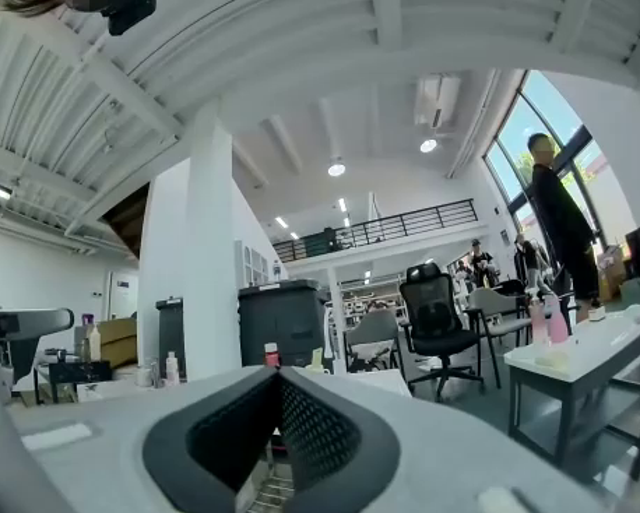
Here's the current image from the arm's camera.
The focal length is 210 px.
- Roughly how far is point (397, 276) from point (150, 350) in the actual scene?
(1) 39.9 m
(2) 12.6 m
(3) 22.4 m
(4) 7.1 m
- (4) 7.1 m
- which of point (445, 385) and point (298, 146) does the camera see from farther away
(1) point (445, 385)
(2) point (298, 146)
- (2) point (298, 146)
- Point (150, 350) or point (397, 276): which one is farther away from the camera?
(1) point (397, 276)
(2) point (150, 350)
- (1) point (397, 276)
